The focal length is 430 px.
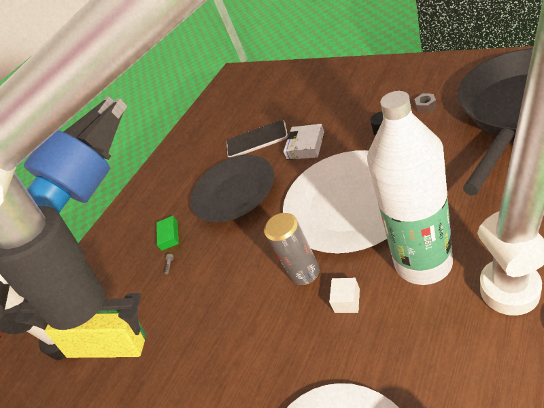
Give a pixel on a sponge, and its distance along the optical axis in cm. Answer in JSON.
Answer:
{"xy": [99, 337], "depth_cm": 45.0}

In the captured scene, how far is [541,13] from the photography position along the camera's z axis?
32.9 centimetres

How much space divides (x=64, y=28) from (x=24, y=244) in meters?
0.18

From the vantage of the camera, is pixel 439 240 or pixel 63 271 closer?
pixel 63 271

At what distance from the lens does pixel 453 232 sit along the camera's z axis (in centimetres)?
69.2

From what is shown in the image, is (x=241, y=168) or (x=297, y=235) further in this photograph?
(x=241, y=168)

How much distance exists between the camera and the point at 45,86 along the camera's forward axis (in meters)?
0.27

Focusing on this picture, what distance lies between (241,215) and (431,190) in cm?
42.5

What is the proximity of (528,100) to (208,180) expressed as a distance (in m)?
0.70

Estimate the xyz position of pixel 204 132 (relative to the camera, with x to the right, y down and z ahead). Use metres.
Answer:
(-0.179, -0.188, 1.140)

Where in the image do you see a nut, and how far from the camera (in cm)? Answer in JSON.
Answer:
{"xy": [425, 103], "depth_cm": 88.7}

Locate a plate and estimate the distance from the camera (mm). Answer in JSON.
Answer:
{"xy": [337, 204], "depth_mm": 810}

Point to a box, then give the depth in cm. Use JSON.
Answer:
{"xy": [167, 233], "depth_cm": 89.3}

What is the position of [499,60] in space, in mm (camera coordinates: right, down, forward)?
(457, -289, 868)

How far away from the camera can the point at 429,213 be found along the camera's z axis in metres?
0.54

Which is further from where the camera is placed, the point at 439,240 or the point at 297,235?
the point at 297,235

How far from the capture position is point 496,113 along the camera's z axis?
0.82 m

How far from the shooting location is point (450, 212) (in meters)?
0.72

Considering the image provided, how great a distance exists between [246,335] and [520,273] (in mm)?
405

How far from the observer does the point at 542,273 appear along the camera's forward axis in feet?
1.97

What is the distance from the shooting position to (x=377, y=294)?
2.186 feet
